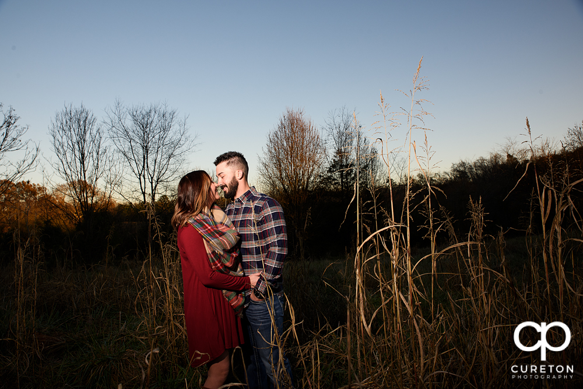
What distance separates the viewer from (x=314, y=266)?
6.55 metres

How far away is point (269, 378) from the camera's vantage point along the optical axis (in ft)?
6.58

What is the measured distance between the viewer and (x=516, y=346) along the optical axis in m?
1.56

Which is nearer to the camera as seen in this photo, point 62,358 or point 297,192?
point 62,358

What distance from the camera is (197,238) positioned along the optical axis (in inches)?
69.2

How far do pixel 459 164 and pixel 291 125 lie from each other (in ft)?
59.6

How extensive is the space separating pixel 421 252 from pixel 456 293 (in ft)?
16.9

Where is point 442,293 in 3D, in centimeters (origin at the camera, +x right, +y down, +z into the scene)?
(216, 141, 432)

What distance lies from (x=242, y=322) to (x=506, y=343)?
154 centimetres

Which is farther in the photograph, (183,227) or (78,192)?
(78,192)

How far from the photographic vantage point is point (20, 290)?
7.90ft

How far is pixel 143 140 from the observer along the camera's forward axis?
16469mm

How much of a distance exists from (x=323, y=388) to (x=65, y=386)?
1.99 meters

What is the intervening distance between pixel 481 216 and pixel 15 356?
12.8 ft

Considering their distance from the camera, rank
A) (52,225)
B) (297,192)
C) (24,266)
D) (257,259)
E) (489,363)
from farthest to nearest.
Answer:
(297,192) > (52,225) > (24,266) > (257,259) > (489,363)

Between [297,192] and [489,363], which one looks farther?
[297,192]

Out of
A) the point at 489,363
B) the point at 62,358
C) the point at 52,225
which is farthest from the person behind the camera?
the point at 52,225

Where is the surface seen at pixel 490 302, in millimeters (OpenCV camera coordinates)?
(898, 489, 1368)

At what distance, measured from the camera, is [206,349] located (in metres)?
1.73

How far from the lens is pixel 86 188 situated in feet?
40.1

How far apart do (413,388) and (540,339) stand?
72cm

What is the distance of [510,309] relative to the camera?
1.89 metres

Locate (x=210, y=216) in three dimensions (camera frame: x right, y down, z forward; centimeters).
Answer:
(-50, 13, 187)
